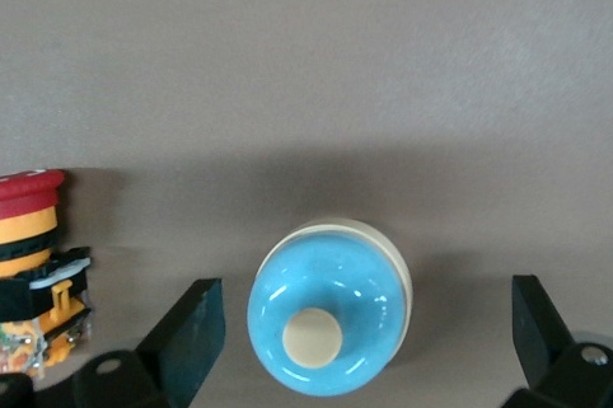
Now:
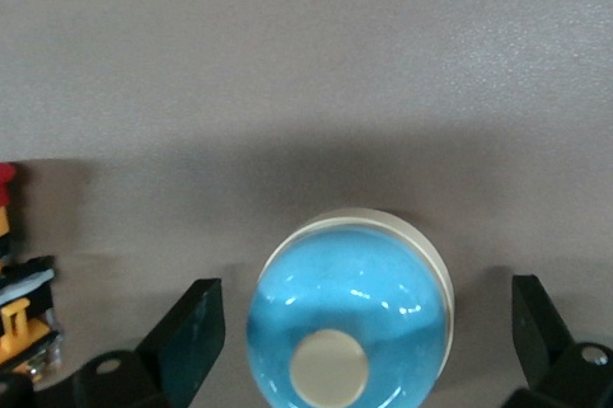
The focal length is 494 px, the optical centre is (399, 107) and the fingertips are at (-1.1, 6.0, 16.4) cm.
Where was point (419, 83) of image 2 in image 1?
[407, 111]
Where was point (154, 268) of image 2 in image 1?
[173, 260]
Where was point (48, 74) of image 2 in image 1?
[93, 99]
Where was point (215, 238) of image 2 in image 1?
[224, 237]
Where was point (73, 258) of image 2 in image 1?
[106, 249]
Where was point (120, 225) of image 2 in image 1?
[146, 224]
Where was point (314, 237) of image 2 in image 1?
[304, 239]
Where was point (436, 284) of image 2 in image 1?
[397, 278]
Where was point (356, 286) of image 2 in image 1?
[335, 277]
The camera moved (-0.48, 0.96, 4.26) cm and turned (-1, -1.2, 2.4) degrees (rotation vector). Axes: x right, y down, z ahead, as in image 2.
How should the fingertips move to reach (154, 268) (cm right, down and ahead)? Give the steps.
In image 1: (173, 260)
Lens distortion: small
Without the rotation = (173, 260) rotated by (1, 1.2, -2.4) degrees = (193, 258)
Shift in x = 193 − 154 = 39 px
Pixels from centre = 193 − 399 = -206 px
Depth = (focal length × move right − pixels from centre × move ahead) / shift = (494 × (-0.48) − (-206) × 4.26) / 39 = (-237.12 − (-877.56)) / 39 = 640.44 / 39 = 16.4 cm
Right of the camera = (x − centre x) × depth / focal length = (154 − 399) × 16.4 / 494 = -8.1 cm
Down from the camera = (y − centre y) × depth / focal length = (268 − 107) × 16.4 / 494 = 5.3 cm
Offset = (right, down, depth) − fingertips = (-8.1, 5.3, 16.4) − (-1.1, 6.0, 16.4) = (-7.0, -0.7, 0.0) cm
Would closing now pinch that exact spot? no
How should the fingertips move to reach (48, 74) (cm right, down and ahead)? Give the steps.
In image 1: (93, 99)
Lens distortion: small
Without the rotation = (93, 99) rotated by (1, 1.2, -2.4) degrees = (107, 103)
Shift in x = 107 − 48 = 59 px
Pixels from centre = 107 − 399 = -292 px
Depth = (focal length × move right − pixels from centre × move ahead) / shift = (494 × (-0.48) − (-292) × 4.26) / 59 = (-237.12 − (-1243.92)) / 59 = 1006.8 / 59 = 17.1 cm
Right of the camera ≈ -12.3 cm
Down from the camera ≈ -1.2 cm
Offset = (right, down, depth) − fingertips = (-12.3, -1.2, 17.1) − (-1.1, 6.0, 16.4) = (-11.2, -7.2, 0.7) cm
Would closing now pinch that exact spot? no
